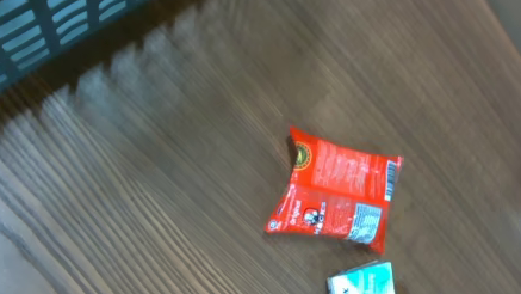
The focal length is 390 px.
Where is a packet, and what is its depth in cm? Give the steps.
Position in the image: (337, 196)
Endpoints: (325, 235), (344, 147)
Apparent span = √((344 - 325)² + (235 - 147)²) = 90 px
True span ≈ 9.0 cm
Depth = focal length × true span / apparent span = 390 × 9.0 / 90 = 39.0 cm
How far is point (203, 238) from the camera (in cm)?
37.7
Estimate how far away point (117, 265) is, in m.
0.351
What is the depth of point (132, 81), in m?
0.364
